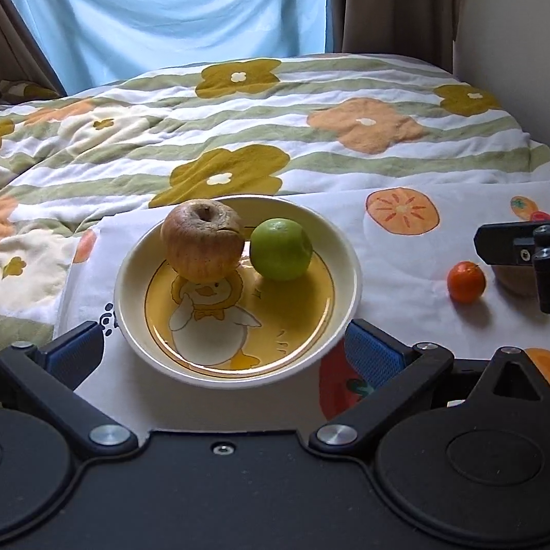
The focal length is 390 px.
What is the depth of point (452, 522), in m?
0.033
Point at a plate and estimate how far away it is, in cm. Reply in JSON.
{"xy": [245, 329], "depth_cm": 30.1}
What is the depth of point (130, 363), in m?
0.292
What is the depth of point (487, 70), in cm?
106.8
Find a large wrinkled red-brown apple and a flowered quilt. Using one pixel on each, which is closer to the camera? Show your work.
Large wrinkled red-brown apple: at (203, 239), depth ≈ 29.9 cm
Flowered quilt: at (7, 192), depth ≈ 88.6 cm
Compare the depths: 29.9 < 88.6
Closer: large wrinkled red-brown apple
